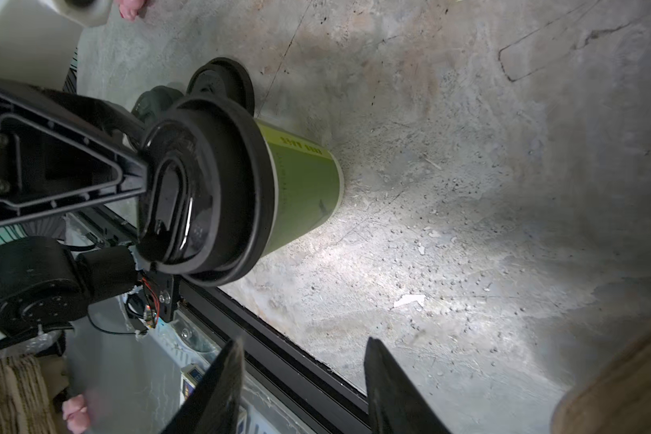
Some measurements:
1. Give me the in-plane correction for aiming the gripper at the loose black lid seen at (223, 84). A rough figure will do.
Left 7 centimeters / up 7 centimeters.
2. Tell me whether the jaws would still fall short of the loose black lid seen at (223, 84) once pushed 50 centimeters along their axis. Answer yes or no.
No.
